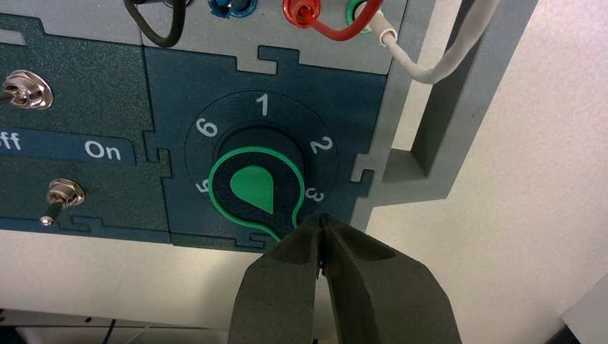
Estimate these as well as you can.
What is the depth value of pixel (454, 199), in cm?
26.6 centimetres
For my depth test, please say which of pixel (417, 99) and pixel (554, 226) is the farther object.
Pixel (554, 226)
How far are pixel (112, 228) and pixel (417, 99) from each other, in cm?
21.4 centimetres
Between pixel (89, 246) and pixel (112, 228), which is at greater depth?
Pixel (89, 246)
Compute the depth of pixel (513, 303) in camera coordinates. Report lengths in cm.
34.5 centimetres
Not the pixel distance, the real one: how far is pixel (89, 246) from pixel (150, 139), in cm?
22.9 centimetres
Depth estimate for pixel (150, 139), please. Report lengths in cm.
14.1 centimetres
